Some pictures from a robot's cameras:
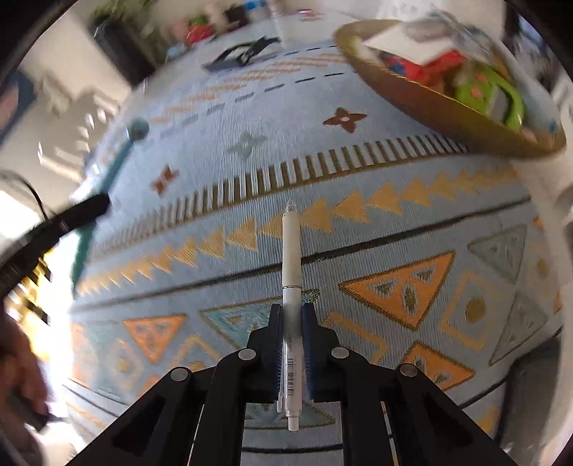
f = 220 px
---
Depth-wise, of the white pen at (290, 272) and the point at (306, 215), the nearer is the white pen at (290, 272).
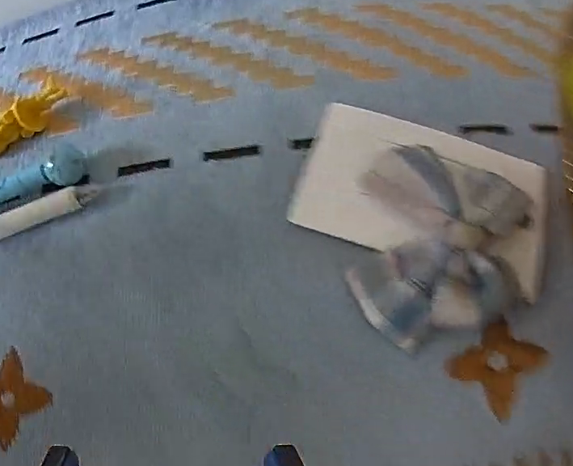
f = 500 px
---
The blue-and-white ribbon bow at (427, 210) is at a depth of 18.9 cm.
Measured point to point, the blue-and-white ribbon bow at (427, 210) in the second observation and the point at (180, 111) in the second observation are 12.4 cm apart.
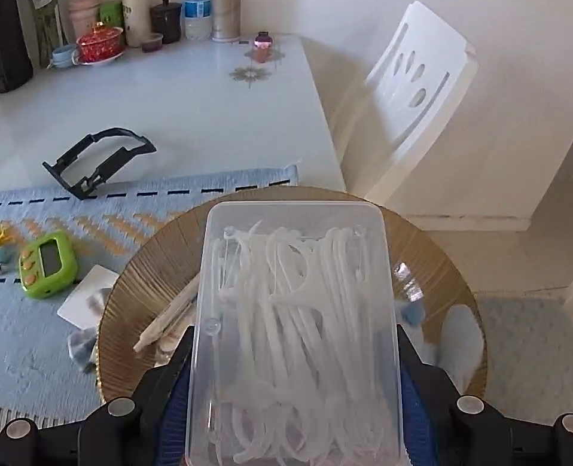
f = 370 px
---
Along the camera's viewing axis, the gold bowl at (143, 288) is 26.2 cm out.
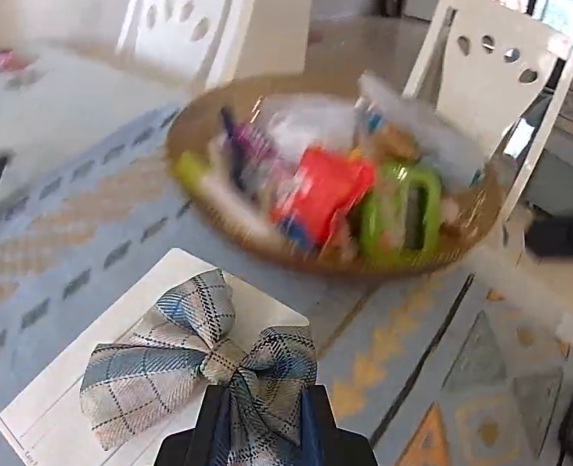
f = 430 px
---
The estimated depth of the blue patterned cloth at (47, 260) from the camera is 29.8 cm.
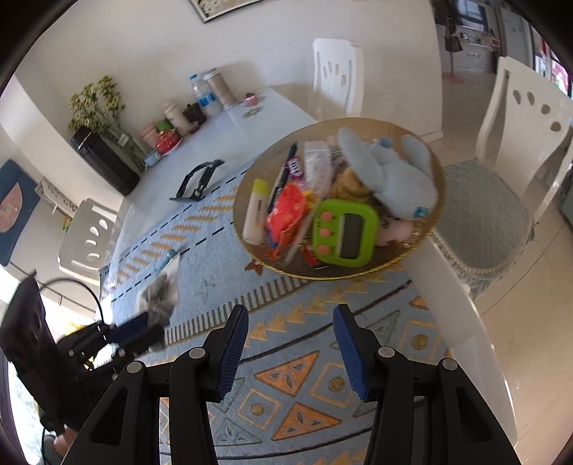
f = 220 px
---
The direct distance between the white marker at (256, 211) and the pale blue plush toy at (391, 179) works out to 16.3 cm.
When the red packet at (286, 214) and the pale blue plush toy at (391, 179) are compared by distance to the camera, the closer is the pale blue plush toy.
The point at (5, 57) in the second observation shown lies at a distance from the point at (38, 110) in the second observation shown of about 8.2 cm.
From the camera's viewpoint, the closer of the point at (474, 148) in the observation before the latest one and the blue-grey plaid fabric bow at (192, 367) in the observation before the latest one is the blue-grey plaid fabric bow at (192, 367) in the observation before the latest one.
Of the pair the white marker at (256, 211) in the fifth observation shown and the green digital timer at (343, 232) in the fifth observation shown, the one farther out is the white marker.
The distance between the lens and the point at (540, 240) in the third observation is 149.3 cm.
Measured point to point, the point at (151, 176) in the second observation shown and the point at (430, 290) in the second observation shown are 12.9 cm apart.
